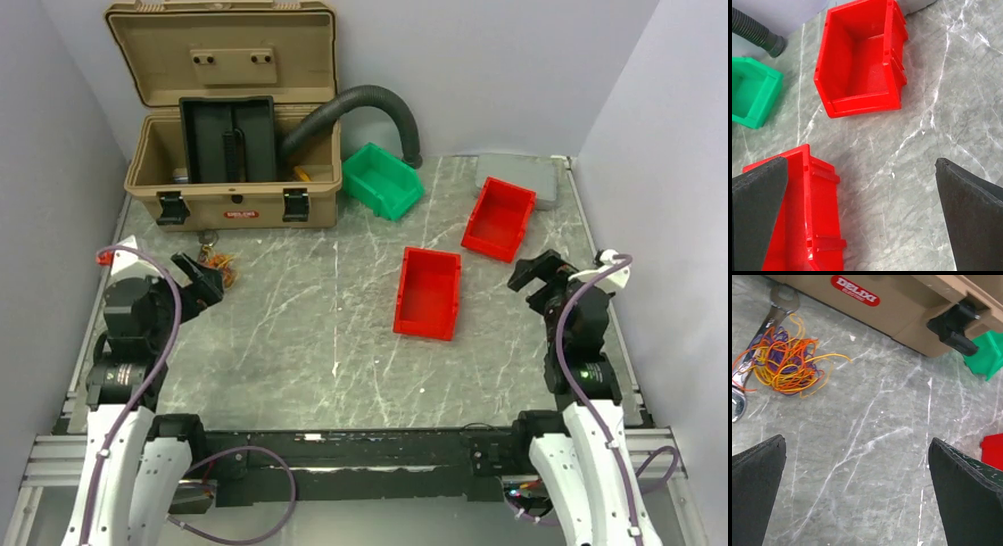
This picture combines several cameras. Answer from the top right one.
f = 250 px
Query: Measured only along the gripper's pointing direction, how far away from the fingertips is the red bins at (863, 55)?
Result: 31.4 cm.
